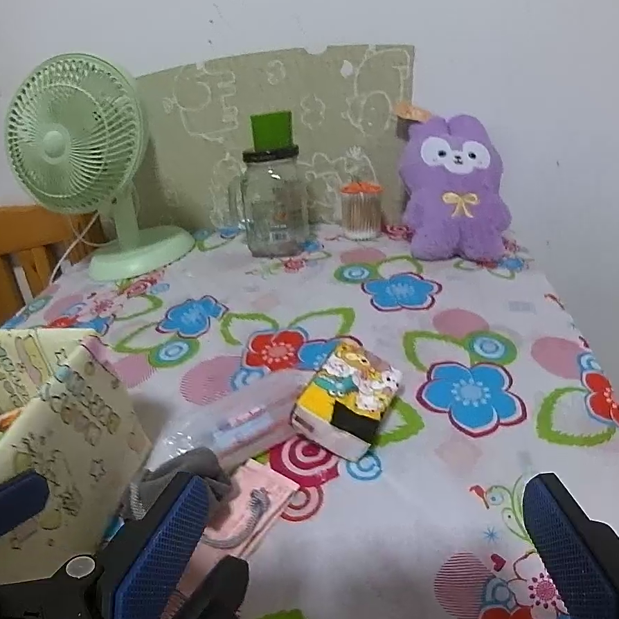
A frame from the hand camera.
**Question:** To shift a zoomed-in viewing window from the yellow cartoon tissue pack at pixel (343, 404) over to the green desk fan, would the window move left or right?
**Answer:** left

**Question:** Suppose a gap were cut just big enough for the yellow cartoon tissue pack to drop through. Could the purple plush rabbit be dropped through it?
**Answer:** no

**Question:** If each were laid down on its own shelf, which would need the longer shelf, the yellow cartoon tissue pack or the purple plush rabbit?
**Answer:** the purple plush rabbit

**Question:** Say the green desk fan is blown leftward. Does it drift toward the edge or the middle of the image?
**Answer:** the edge

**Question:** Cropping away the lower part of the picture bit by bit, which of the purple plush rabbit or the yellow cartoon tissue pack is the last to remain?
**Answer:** the purple plush rabbit

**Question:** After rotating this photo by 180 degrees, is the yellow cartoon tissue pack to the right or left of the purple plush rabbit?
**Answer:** right

